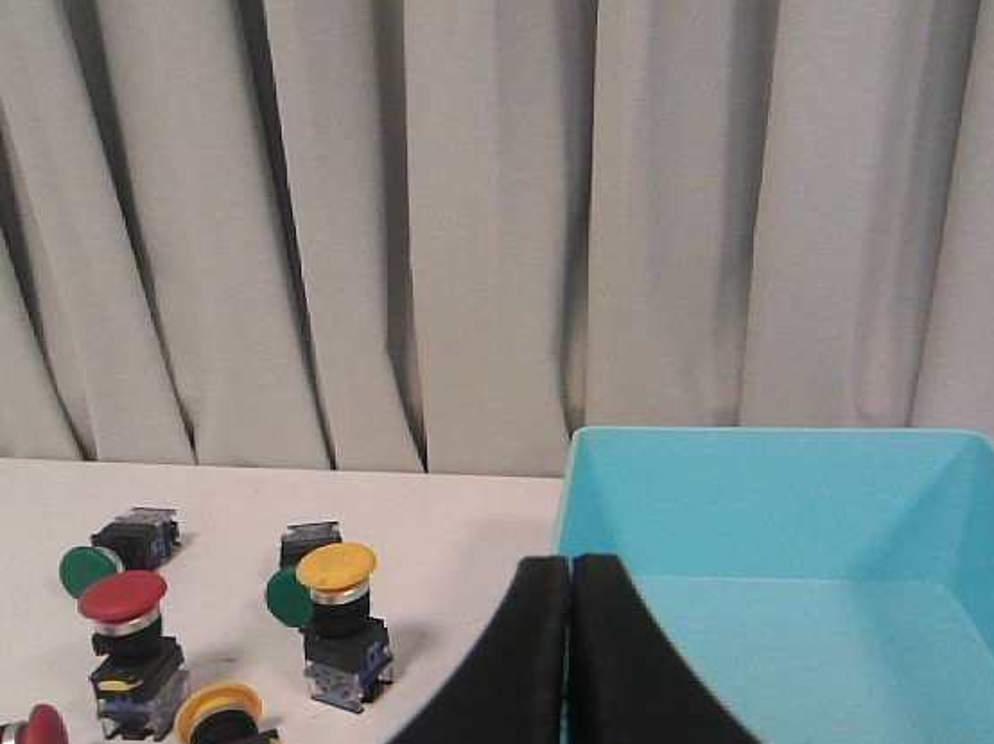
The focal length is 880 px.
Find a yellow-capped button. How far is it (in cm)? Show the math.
Pixel: (336, 565)
Opposite edges: (298, 566), (374, 566)
Apparent size = 374 − 298 = 76 px
Real size ≈ 3.7 cm
Distance from the camera = focal length × real size / apparent size = 880 × 3.7 / 76 = 42.8 cm
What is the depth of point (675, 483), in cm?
53.9
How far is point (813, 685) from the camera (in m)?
0.463
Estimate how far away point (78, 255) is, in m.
0.668
